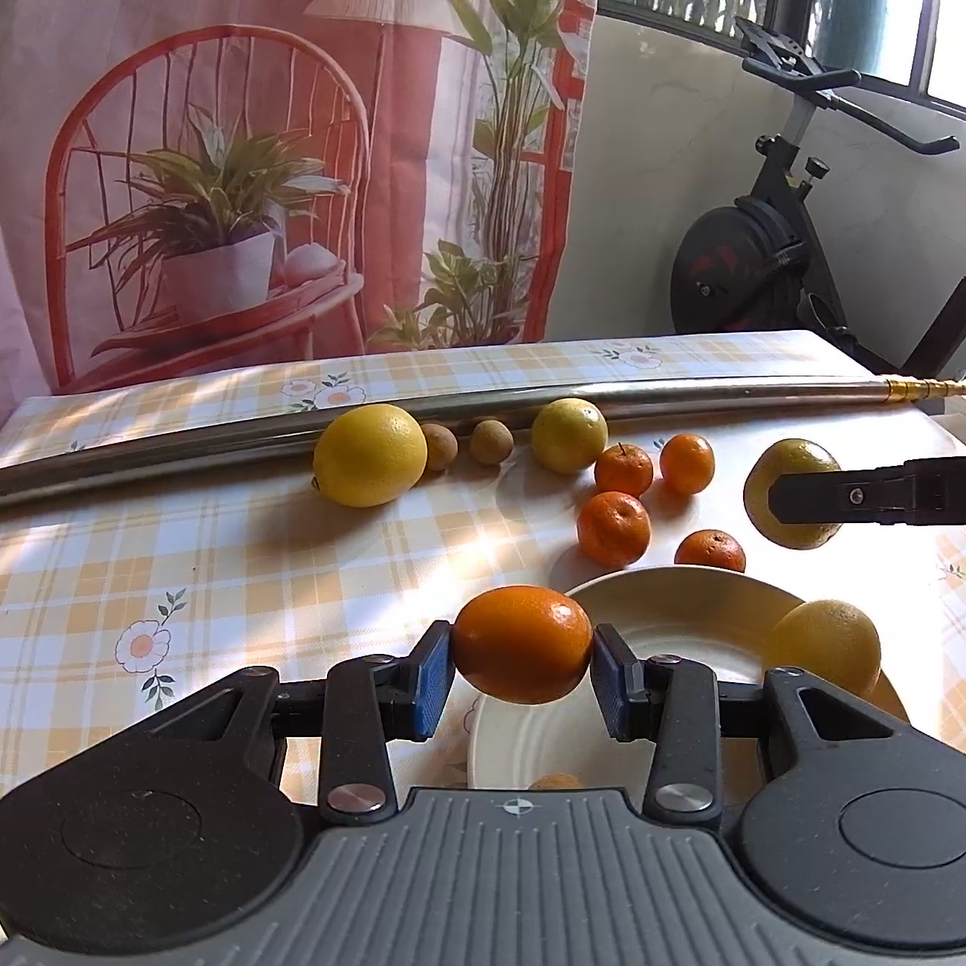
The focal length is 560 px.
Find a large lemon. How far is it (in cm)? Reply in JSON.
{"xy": [371, 454], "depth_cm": 27.5}
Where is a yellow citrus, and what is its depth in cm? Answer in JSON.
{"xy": [569, 435], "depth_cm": 32.5}
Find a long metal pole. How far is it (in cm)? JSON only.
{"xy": [456, 420], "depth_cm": 34.3}
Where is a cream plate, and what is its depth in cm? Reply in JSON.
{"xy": [686, 595], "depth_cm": 25.2}
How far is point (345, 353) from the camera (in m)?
0.725
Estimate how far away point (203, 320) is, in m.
0.521
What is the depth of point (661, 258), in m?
1.457
